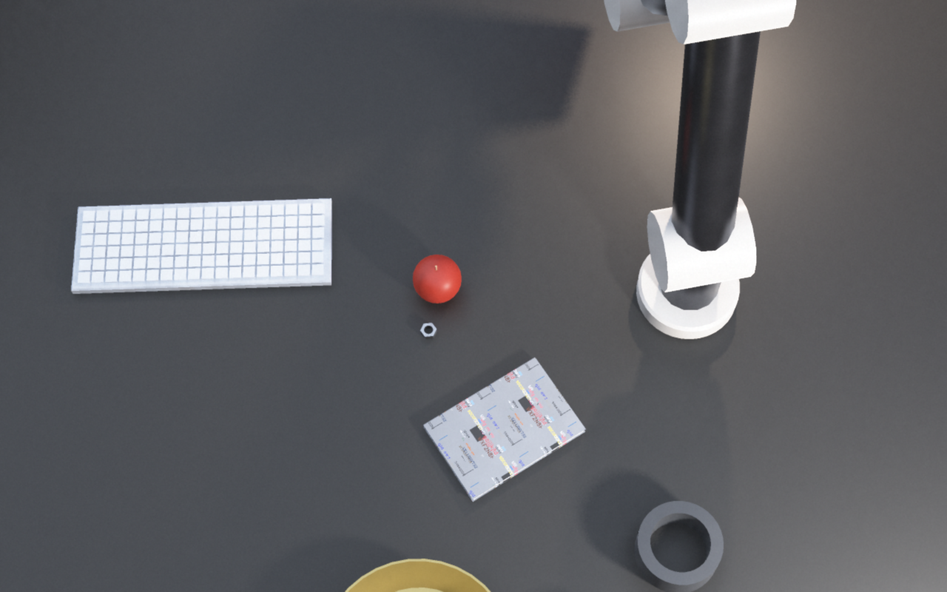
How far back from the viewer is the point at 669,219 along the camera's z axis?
6.259 feet

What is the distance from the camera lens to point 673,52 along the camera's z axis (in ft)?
7.377

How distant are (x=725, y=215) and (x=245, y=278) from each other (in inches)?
26.46

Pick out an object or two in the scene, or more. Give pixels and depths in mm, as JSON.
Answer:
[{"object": "keyboard", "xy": [203, 246], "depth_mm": 2113}]

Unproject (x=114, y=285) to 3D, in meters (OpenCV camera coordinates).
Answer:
(-0.495, -0.015, 2.090)

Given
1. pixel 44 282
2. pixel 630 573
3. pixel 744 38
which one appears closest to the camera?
pixel 744 38

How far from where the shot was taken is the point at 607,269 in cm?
210.7

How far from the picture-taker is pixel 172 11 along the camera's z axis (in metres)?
2.288

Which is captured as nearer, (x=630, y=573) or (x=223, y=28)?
(x=630, y=573)

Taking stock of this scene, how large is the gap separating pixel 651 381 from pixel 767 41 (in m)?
0.573

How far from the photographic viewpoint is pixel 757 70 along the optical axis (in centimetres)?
223.5

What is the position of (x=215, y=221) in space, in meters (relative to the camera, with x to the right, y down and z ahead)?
(-0.361, -0.104, 2.125)

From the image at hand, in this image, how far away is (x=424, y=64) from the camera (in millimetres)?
2245

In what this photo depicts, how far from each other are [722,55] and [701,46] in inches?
0.99

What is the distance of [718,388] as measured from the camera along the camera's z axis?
2034mm

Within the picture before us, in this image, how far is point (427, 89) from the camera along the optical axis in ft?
7.309

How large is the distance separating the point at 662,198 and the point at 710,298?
196mm

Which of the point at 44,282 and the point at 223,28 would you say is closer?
the point at 44,282
